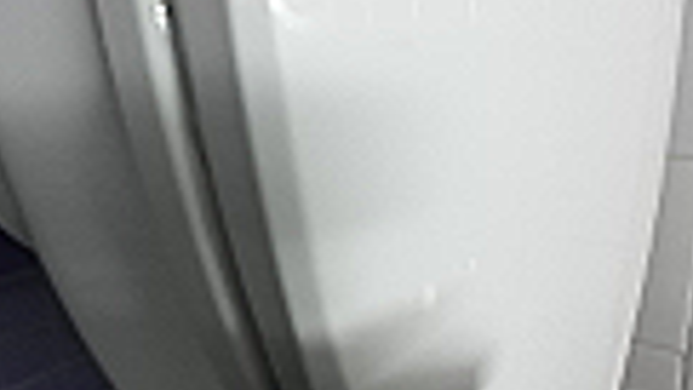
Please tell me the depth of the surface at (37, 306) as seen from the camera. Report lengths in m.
0.501 meters

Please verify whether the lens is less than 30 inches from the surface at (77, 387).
Yes

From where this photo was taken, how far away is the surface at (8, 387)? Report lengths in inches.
19.1 inches

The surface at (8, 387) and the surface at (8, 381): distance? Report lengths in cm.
0.6 centimeters

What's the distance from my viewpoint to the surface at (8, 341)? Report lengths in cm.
48.3 centimeters

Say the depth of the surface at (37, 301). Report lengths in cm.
50.1 centimeters

